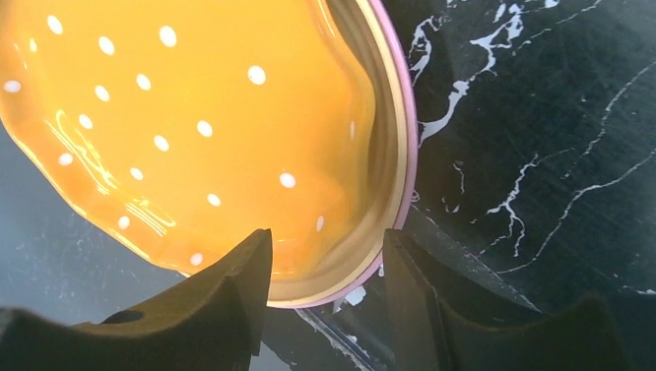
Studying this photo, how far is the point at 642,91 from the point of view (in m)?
0.137

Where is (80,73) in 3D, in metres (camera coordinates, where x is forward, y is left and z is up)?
(0.201, 0.117, 0.053)

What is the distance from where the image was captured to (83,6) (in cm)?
17.8

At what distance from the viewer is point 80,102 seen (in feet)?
0.694

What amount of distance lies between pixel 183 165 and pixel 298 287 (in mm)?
81

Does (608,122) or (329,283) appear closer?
(608,122)

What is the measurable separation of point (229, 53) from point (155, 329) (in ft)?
0.406

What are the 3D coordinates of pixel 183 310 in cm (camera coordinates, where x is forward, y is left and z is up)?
(7.8, 2.6, -2.3)

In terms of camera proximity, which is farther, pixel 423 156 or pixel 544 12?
pixel 423 156

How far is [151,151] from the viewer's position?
0.212 m

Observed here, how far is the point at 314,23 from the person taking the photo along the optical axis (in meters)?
0.137

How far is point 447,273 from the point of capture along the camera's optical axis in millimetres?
100

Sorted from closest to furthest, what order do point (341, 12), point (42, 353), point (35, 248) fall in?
point (42, 353)
point (341, 12)
point (35, 248)

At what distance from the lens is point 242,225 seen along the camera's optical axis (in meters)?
0.212

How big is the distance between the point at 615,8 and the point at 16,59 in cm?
25.3

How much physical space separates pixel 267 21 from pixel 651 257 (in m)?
0.162

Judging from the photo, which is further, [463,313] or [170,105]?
[170,105]

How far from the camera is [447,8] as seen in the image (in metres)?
0.159

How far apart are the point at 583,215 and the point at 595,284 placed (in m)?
0.030

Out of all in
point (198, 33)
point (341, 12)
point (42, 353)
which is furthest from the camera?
point (198, 33)

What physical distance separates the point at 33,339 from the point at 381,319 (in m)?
0.212

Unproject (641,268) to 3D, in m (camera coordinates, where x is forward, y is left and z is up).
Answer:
(0.156, -0.116, -0.031)

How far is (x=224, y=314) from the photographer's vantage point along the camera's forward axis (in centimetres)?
8.5
